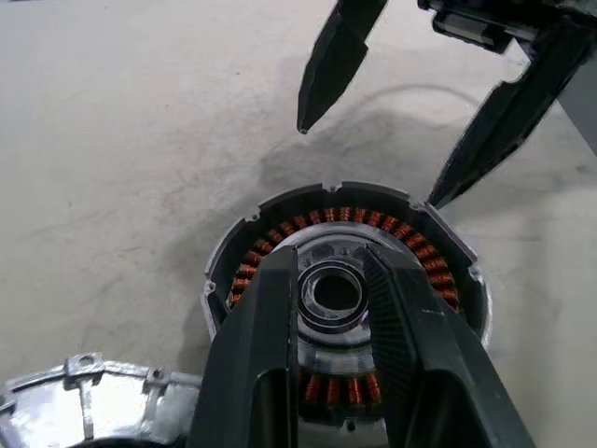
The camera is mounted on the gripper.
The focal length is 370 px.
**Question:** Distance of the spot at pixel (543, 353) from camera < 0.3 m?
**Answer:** Yes.

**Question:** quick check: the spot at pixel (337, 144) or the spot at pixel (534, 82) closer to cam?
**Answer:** The spot at pixel (534, 82).

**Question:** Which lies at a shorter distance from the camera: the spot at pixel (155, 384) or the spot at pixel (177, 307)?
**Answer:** The spot at pixel (155, 384).

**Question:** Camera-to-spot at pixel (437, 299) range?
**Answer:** 0.071 m.

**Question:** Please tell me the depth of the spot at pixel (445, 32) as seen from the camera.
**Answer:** 0.155 m.

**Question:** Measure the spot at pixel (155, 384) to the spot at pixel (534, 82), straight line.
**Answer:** 0.157 m.

